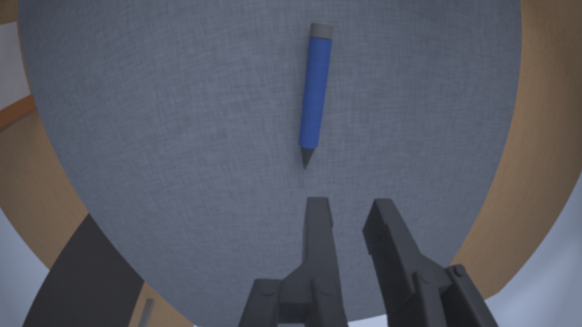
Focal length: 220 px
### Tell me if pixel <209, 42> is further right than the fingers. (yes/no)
no

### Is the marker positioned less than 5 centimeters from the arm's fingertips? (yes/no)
no

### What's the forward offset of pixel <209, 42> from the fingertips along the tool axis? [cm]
Looks like 12.0 centimeters.

